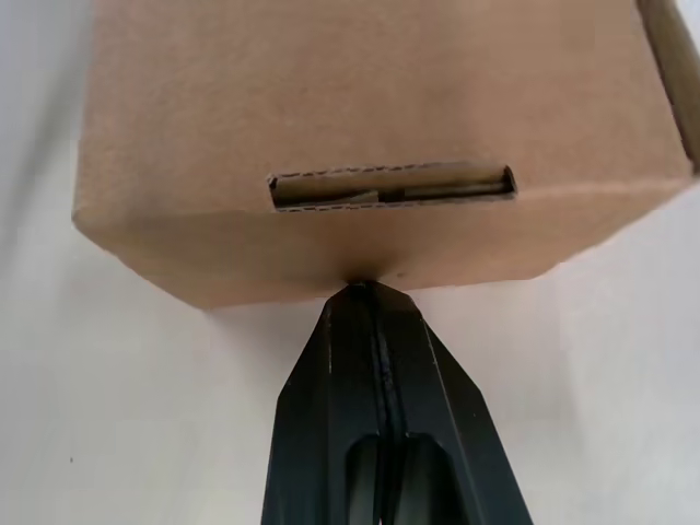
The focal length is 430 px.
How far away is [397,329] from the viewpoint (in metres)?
0.07

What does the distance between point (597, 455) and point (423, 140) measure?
8.5cm

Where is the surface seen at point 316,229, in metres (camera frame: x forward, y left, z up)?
(0.067, 0.004, 0.005)

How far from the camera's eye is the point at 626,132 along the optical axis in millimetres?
64

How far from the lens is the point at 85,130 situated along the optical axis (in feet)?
0.21

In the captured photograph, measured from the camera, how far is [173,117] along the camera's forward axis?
0.06 metres

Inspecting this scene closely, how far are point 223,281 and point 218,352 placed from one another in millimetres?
26

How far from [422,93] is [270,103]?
23 mm

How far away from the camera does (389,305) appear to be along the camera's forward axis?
72 millimetres

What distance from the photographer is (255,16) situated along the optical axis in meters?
0.07

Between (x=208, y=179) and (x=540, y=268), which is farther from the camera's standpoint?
(x=540, y=268)

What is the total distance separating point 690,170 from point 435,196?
0.04 m

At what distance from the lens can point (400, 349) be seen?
0.06 metres

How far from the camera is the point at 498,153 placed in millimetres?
61

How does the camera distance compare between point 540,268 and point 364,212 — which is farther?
point 540,268

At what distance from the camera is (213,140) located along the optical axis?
6.3 cm

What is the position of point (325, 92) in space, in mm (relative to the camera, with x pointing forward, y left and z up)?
(65, 2, 25)

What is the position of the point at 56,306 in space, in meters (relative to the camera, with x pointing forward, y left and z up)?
(0.108, 0.072, -0.012)

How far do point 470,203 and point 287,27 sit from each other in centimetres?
4.0
